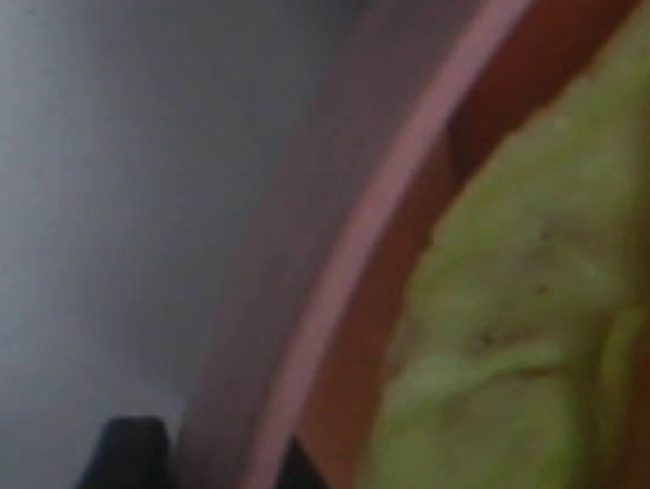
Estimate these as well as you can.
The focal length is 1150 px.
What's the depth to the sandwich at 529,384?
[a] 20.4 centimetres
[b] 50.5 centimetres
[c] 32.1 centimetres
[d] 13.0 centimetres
[d]
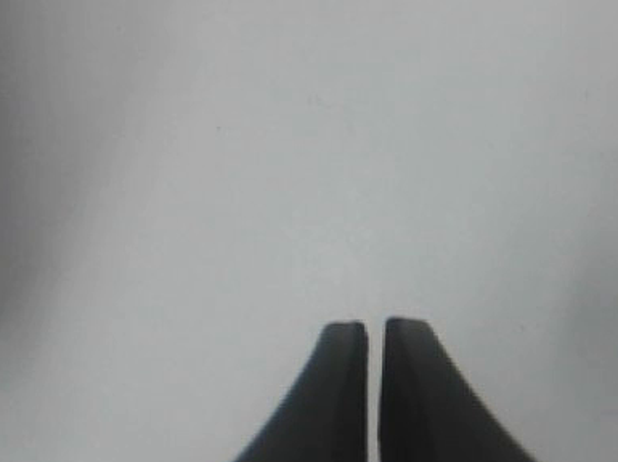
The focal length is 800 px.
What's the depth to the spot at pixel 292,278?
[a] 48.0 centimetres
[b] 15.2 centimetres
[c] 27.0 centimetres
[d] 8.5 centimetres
[c]
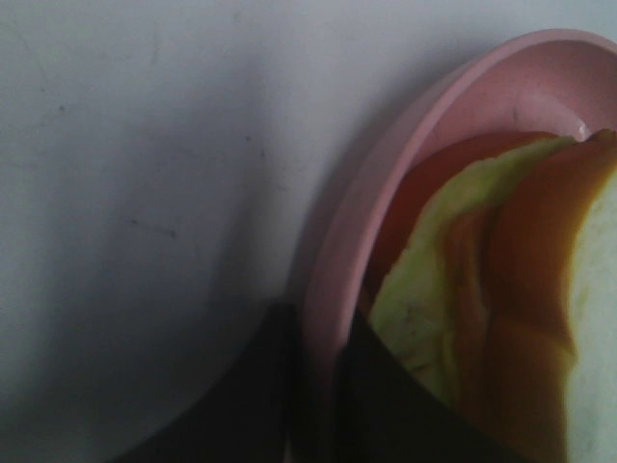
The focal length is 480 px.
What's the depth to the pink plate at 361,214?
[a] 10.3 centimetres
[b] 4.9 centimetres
[a]
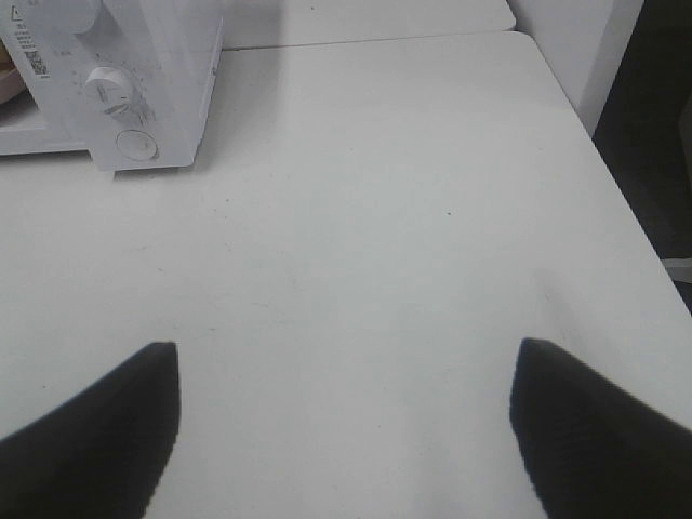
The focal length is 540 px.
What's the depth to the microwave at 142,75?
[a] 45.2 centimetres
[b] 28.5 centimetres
[a]
